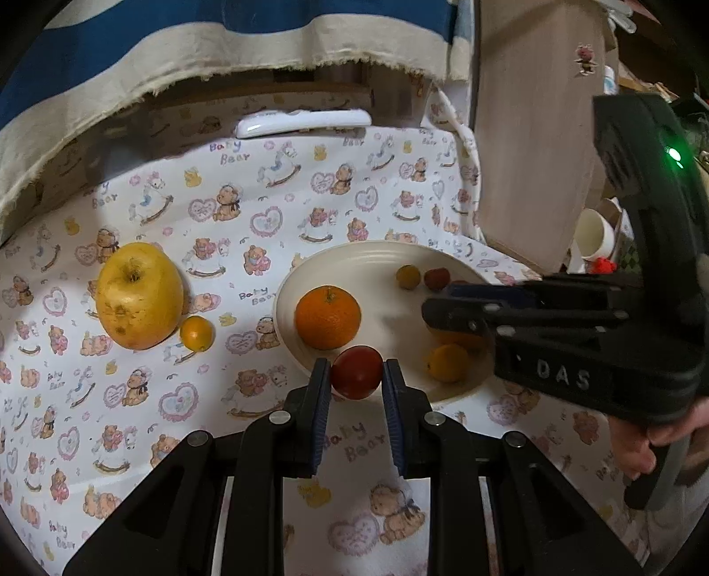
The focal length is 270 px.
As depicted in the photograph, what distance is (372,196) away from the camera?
0.334 m

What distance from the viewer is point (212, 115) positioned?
0.258 meters

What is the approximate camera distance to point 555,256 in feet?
1.045

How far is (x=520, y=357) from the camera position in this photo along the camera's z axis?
7.2 cm

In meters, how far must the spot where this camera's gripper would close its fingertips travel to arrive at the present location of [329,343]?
0.061

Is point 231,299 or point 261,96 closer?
point 231,299

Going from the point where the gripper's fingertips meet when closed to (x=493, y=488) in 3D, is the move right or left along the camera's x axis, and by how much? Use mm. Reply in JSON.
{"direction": "right", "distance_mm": 42}

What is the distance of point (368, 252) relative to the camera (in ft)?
0.946

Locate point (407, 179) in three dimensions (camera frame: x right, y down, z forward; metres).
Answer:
(0.076, -0.162, 0.351)

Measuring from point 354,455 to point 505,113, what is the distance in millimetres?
453

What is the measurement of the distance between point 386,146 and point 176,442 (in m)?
0.364

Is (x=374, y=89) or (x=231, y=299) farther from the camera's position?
(x=374, y=89)

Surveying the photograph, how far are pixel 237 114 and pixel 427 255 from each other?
0.980 feet

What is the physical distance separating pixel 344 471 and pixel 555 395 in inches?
4.91

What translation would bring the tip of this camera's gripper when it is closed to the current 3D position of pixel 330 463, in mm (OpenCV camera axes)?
(-13, 66, 10)

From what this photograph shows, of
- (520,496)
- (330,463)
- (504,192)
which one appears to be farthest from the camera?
(504,192)

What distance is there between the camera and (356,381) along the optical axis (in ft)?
0.378

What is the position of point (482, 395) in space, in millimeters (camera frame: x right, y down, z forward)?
(97, 75, 177)

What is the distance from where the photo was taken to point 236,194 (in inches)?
9.29

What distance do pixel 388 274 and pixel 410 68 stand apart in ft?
0.712

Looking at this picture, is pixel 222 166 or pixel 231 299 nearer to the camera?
pixel 222 166

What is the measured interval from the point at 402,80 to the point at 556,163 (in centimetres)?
23.6

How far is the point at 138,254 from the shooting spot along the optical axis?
0.172 metres

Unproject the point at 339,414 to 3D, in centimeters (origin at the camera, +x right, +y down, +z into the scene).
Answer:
(-0.9, 7.9, 16.8)

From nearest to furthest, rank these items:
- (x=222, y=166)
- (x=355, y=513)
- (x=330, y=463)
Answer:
(x=355, y=513) → (x=330, y=463) → (x=222, y=166)

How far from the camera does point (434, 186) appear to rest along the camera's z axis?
1.223 ft

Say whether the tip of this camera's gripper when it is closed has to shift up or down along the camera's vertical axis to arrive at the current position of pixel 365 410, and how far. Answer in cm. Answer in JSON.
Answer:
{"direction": "down", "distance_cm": 4.2}
